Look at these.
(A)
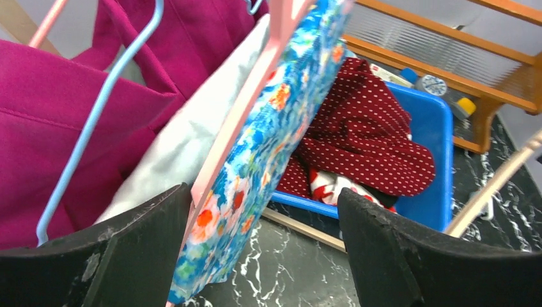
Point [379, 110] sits 0.472 metres from the camera.
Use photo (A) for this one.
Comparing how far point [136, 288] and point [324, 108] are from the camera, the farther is point [324, 108].
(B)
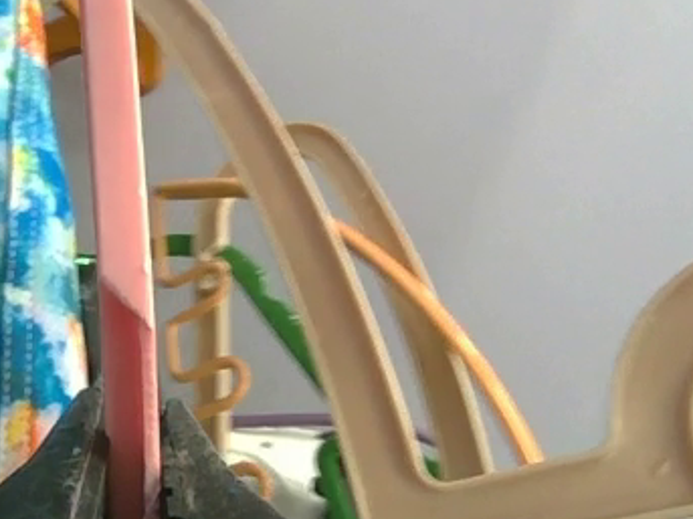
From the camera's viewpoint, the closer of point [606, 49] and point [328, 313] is point [328, 313].
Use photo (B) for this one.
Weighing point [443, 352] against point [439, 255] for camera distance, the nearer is point [443, 352].
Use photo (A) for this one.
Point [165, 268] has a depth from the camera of 0.114 metres.
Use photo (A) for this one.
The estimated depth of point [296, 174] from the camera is 0.553 metres.
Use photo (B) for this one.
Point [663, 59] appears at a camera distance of 0.747 metres.
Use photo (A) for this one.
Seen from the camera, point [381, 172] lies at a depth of 0.498 metres.
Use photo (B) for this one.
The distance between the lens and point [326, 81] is 0.786 metres.
